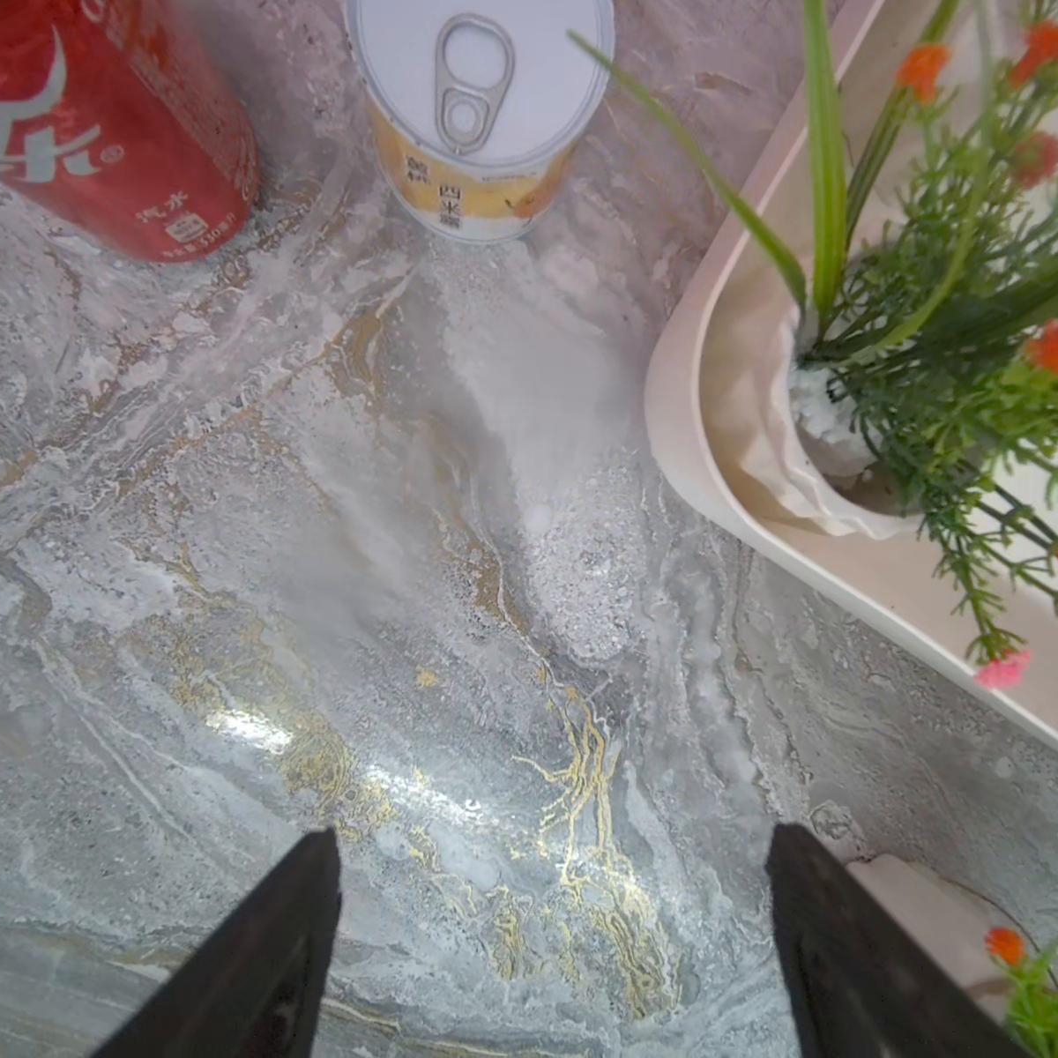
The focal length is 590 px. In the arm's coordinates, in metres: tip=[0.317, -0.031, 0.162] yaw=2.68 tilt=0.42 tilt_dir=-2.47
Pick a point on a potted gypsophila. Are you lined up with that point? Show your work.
Potted gypsophila: at (961, 361)
Where the gripper would land: (490, 618)
Error right in the image ~ 0.097 m
Error up in the image ~ 0.079 m
Image right, in the arm's axes = (cos(yaw), sin(yaw)) = (cos(2.68), sin(2.68)) = (-0.895, 0.445)
Image up, in the arm's axes = (-sin(yaw), cos(yaw)) = (-0.445, -0.895)
Move = error right * image right + error up * image up = 0.097 * (-0.895, 0.445) + 0.079 * (-0.445, -0.895) = (-0.122, -0.028) m
Target = tip + move = (0.317, -0.031) + (-0.122, -0.028) = (0.195, -0.059) m
Distance to move = sqrt((-0.122)**2 + (-0.028)**2) = 0.125 m
Lined up (within 0.02 m)? 0.125 >= 0.02, so no
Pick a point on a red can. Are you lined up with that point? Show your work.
Red can: at (79, 97)
Where the gripper would land: (490, 618)
Error right in the image ~ -0.090 m
Error up in the image ~ 0.131 m
Image right, in the arm's axes = (cos(yaw), sin(yaw)) = (cos(2.68), sin(2.68)) = (-0.895, 0.445)
Image up, in the arm's axes = (-sin(yaw), cos(yaw)) = (-0.445, -0.895)
Move = error right * image right + error up * image up = -0.090 * (-0.895, 0.445) + 0.131 * (-0.445, -0.895) = (0.022, -0.157) m
Target = tip + move = (0.317, -0.031) + (0.022, -0.157) = (0.339, -0.188) m
Distance to move = sqrt(0.022**2 + (-0.157)**2) = 0.159 m
Lined up (within 0.02 m)? 0.159 >= 0.02, so no
